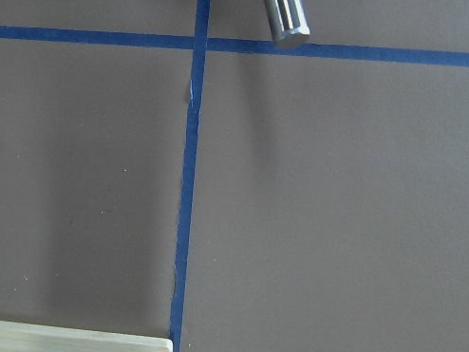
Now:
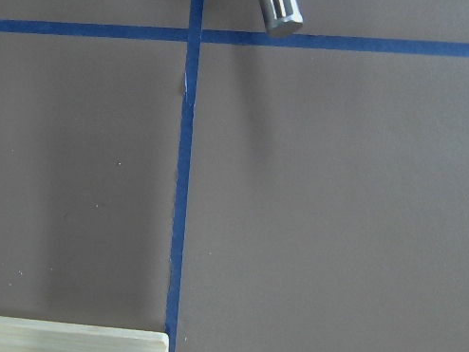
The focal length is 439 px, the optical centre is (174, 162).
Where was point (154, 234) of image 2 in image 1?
[159, 241]
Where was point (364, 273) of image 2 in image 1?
[367, 280]
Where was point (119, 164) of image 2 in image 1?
[124, 171]
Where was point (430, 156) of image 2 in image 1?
[434, 164]
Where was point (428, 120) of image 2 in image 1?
[432, 129]
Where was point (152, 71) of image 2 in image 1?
[158, 79]
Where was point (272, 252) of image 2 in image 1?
[276, 259]
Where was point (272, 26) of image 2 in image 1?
[280, 37]
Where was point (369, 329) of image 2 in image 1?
[373, 336]
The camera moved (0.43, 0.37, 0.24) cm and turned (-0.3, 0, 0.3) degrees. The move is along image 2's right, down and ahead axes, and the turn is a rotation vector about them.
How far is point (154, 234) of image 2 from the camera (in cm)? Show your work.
Same point in image 1: (159, 241)
Lens distortion: small
Without the rotation = (159, 241) rotated by (0.3, 0, -0.3) degrees = (159, 239)
Shift in x = 159 − 154 = 5 px, too small to triangulate
Estimated depth ≈ 35.2 cm
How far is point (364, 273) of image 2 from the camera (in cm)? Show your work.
Same point in image 1: (367, 280)
Lens distortion: small
Without the rotation = (367, 280) rotated by (0.3, 0, -0.3) degrees = (367, 277)
Shift in y = 277 − 273 = 4 px, too small to triangulate
Estimated depth ≈ 33.7 cm
